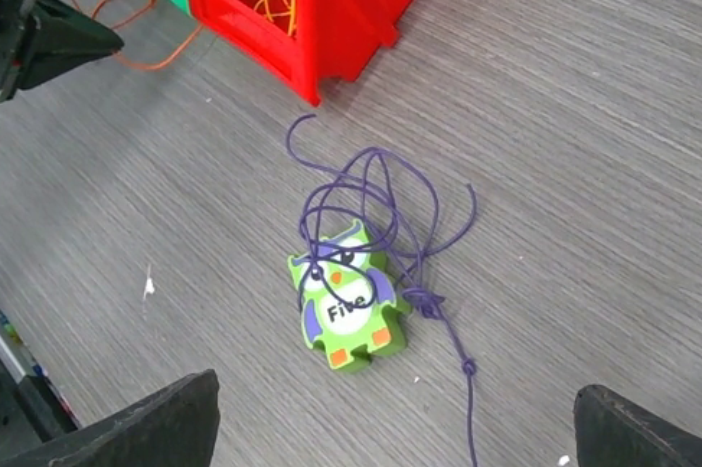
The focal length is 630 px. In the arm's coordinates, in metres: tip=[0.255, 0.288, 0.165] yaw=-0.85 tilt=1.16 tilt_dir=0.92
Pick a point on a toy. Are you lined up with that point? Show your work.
Toy: pixel (353, 330)
Going straight down, the gripper lands at: (536, 431)
Gap right in the picture ≈ -0.084 m
Gap up in the picture ≈ 0.050 m
Picture right, in the arm's axes = (cos(yaw), sin(yaw)) = (cos(-0.85), sin(-0.85)) = (0.660, -0.751)
Picture up, in the arm's axes = (-sin(yaw), cos(yaw)) = (0.751, 0.660)
Move = gap right · picture right + gap up · picture up = -0.084 · (0.660, -0.751) + 0.050 · (0.751, 0.660) = (-0.018, 0.096) m
Goal = tip + move = (0.255, 0.288) + (-0.018, 0.096) = (0.237, 0.384) m
Length of the move = √((-0.018)² + 0.096²) = 0.098 m
Lined up (within 0.02 m)? 0.098 ≥ 0.02, so no
